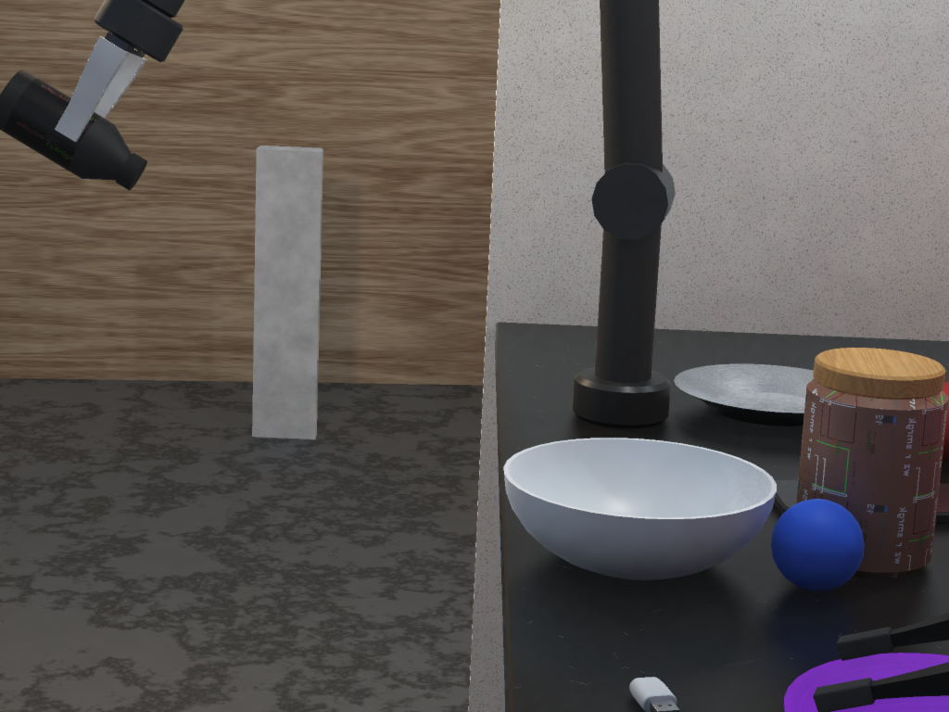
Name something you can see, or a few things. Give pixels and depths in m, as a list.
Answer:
- bottle [39,120]: 1.507 m
- bowl [638,492]: 1.216 m

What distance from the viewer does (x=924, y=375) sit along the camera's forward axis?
111.5cm

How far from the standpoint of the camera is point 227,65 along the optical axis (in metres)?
4.063

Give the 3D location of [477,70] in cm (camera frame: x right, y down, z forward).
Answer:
(0.7, -65.7, 412.7)

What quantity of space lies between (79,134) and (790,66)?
710 mm

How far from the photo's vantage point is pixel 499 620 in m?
1.916

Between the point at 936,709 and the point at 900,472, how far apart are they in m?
0.218

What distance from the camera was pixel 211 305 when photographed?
13.740 feet

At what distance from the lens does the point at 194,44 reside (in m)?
4.045

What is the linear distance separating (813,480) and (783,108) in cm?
73.0

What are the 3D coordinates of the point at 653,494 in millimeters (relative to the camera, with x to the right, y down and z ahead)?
(122, 94, 1214)

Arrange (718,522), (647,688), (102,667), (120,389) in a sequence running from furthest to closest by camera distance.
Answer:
1. (120,389)
2. (102,667)
3. (718,522)
4. (647,688)

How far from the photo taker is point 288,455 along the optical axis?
144.24 inches

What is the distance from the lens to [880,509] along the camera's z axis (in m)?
1.122

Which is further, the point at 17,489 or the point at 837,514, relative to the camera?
the point at 17,489

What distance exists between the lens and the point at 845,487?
1125 millimetres

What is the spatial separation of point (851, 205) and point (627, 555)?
0.840 m

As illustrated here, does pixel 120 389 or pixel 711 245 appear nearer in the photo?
pixel 711 245
